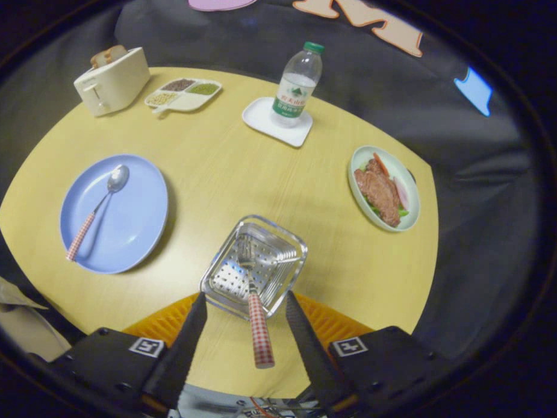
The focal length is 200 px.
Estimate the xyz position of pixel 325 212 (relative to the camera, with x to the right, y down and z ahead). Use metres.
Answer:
(0.082, 0.007, 0.339)

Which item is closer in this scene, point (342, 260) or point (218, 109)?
point (342, 260)

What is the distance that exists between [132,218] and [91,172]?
0.452 ft

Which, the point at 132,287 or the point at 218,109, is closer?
the point at 132,287

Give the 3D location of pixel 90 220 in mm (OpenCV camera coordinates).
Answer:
(-286, 16, 198)

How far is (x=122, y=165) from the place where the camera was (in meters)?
0.258

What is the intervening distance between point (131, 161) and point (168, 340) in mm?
328

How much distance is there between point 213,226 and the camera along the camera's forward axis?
284 millimetres

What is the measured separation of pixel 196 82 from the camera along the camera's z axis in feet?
1.233

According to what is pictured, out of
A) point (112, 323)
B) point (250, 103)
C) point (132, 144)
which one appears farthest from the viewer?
point (250, 103)

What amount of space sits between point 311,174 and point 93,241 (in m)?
0.411

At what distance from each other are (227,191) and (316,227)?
16.1cm

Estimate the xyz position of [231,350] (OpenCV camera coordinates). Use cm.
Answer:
(-6.2, 24.4, 21.6)

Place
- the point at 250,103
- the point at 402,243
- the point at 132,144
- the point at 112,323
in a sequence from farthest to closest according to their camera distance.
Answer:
the point at 250,103 → the point at 402,243 → the point at 132,144 → the point at 112,323

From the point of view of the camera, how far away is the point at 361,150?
1.256ft

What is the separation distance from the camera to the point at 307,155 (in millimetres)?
377

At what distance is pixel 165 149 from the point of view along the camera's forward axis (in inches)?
12.15

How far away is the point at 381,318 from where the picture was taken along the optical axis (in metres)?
0.293

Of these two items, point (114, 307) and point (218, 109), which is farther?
point (218, 109)

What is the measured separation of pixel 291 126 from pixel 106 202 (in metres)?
0.393

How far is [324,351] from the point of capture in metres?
0.066

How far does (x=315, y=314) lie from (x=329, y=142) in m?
0.396

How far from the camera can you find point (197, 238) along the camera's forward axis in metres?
0.270
